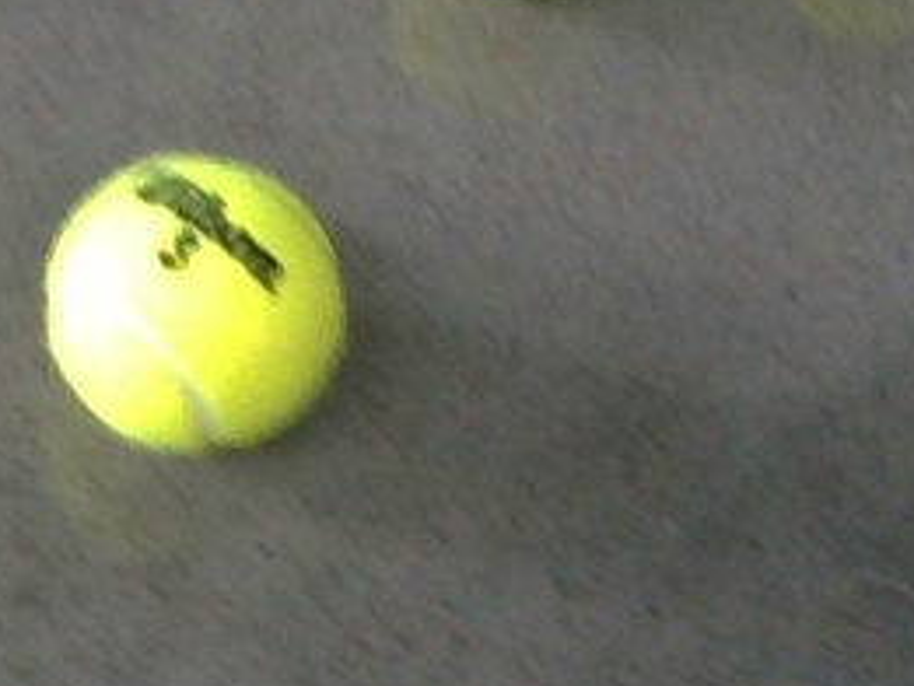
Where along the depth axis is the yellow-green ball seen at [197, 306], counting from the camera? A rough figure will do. 0.30 meters
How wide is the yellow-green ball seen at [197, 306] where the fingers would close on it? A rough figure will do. 0.07 meters
